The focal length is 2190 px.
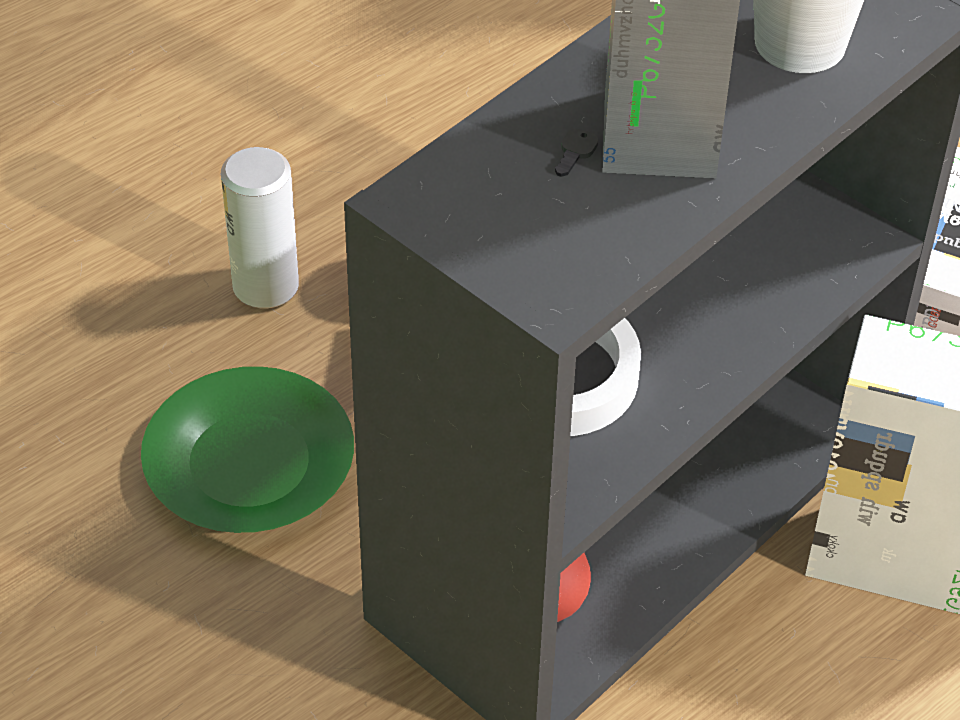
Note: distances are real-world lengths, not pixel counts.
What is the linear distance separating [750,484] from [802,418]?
0.078 meters

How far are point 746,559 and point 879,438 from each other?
18.4 cm

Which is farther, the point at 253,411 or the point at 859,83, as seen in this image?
the point at 253,411

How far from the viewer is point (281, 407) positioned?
1670mm

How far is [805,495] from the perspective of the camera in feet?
5.292

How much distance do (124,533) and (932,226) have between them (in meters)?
0.619

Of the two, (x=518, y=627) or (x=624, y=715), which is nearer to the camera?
(x=518, y=627)

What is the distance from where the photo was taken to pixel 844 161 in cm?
151.6

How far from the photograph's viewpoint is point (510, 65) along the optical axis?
6.368 feet

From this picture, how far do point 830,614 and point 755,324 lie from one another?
24.2 centimetres

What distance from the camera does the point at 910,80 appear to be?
4.354ft

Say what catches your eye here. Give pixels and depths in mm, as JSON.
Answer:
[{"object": "plate", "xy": [247, 449], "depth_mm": 1647}]

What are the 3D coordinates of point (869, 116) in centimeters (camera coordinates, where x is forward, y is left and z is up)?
(130.9, -23.3, 14.6)

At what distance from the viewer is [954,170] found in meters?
1.735

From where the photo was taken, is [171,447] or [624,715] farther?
[171,447]

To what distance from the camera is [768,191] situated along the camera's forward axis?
125.7 cm

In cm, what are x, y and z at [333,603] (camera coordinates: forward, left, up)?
(156.2, 10.5, -17.4)

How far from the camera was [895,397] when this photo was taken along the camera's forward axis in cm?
141.6
